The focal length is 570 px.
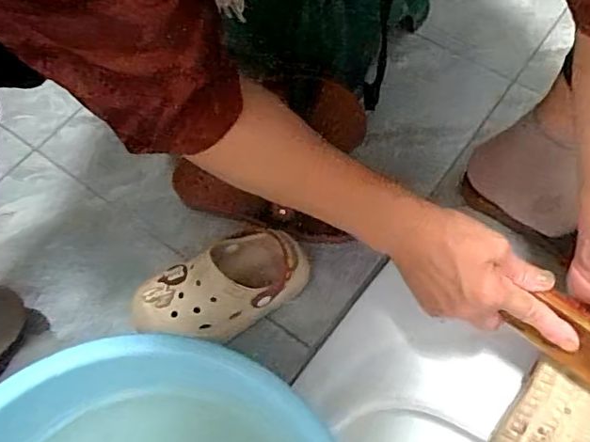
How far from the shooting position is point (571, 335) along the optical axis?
417mm

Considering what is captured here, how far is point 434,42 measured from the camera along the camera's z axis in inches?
27.65

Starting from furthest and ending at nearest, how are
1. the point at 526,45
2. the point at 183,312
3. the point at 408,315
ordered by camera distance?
1. the point at 526,45
2. the point at 408,315
3. the point at 183,312

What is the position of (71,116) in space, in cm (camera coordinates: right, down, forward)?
(-26.1, -12.2, 66.4)

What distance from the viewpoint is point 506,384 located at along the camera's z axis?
1.710ft

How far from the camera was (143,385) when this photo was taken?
1.499 feet

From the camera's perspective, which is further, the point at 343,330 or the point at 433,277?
the point at 343,330

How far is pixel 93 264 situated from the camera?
57.5 cm

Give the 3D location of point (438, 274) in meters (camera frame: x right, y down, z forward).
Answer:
(0.104, 0.039, 0.417)

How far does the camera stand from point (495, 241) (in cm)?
40.9

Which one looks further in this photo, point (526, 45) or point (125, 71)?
point (526, 45)

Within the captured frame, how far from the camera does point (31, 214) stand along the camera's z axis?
2.016 feet

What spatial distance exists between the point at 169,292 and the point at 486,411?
305mm

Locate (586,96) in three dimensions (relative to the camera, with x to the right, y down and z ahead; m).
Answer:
(0.177, -0.076, 0.349)

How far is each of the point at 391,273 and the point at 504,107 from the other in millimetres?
252

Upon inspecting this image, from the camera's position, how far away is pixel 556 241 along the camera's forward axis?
22.00 inches

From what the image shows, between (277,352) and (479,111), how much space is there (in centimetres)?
36.6

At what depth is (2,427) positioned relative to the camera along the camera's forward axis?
1.376ft

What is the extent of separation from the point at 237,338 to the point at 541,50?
503 millimetres

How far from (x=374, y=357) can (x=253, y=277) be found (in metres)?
0.14

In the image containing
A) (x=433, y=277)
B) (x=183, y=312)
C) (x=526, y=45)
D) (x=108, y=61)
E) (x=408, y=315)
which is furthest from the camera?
(x=526, y=45)

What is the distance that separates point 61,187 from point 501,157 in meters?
0.46

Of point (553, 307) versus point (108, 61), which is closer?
point (108, 61)
